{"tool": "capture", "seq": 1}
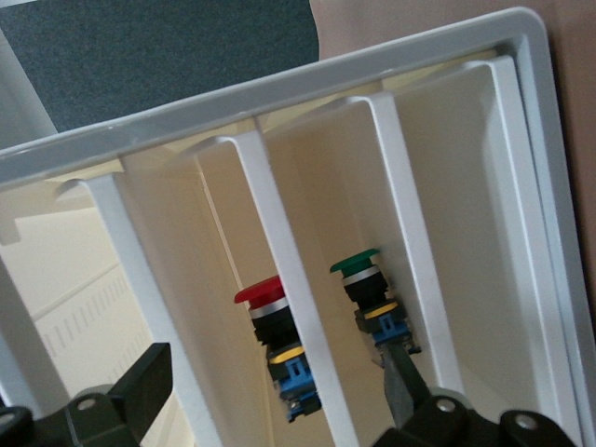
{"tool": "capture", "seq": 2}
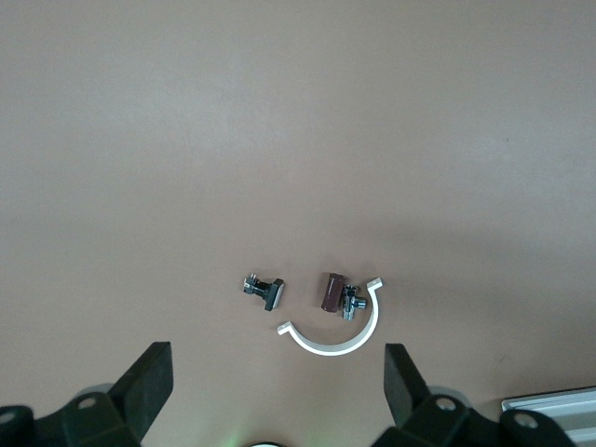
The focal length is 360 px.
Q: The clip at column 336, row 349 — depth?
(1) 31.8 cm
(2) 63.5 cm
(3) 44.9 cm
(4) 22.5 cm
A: (2)
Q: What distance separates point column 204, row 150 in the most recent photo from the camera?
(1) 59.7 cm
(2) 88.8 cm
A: (1)
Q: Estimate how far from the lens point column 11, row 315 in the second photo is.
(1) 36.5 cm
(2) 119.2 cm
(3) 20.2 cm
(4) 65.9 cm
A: (4)
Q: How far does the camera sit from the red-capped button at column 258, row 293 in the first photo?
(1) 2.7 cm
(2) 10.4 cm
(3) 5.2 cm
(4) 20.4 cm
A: (4)
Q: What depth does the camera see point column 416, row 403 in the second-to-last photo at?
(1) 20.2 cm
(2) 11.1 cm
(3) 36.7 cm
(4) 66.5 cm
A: (2)
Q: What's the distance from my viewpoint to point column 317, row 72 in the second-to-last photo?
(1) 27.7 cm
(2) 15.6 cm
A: (2)
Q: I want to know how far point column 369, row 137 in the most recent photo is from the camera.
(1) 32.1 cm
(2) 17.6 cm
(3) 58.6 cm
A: (3)
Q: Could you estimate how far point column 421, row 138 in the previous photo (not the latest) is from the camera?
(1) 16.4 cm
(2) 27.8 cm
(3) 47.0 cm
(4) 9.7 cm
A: (2)
